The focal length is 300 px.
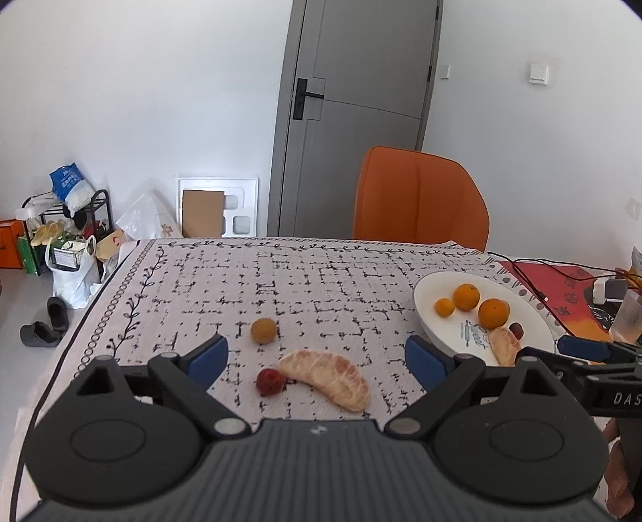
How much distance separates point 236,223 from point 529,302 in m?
1.543

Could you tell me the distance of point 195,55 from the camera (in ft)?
3.891

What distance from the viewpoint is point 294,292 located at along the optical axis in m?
0.377

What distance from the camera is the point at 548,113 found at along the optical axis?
750 millimetres

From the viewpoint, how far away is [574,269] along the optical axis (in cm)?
63.6

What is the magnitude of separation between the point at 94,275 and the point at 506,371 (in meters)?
1.730

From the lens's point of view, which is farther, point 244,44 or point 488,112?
point 244,44

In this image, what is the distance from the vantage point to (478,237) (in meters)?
0.827

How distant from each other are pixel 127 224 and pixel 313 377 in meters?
1.529

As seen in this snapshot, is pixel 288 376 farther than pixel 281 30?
No

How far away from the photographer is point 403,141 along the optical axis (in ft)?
5.383

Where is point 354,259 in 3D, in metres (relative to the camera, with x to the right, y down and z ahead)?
(0.058, -0.014, 0.480)

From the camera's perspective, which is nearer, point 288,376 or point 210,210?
point 288,376

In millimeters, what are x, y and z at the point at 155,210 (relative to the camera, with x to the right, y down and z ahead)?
(-852, -300, 1377)

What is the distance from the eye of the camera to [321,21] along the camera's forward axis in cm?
120.0

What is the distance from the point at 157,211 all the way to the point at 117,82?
2.725ft

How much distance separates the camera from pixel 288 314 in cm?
33.9
